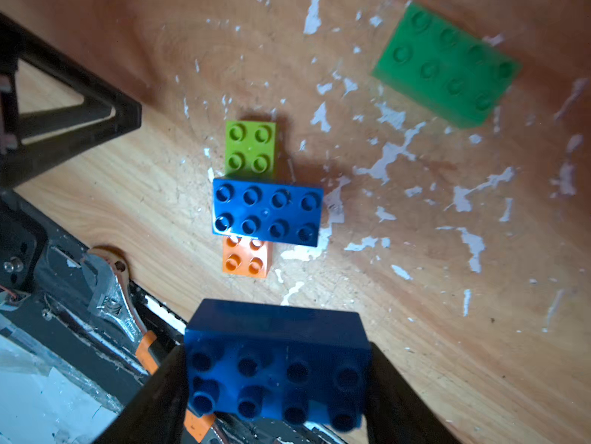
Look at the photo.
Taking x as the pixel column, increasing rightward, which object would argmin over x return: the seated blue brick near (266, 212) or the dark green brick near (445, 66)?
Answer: the seated blue brick
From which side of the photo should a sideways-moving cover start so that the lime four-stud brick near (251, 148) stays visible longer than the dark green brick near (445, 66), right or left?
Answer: right
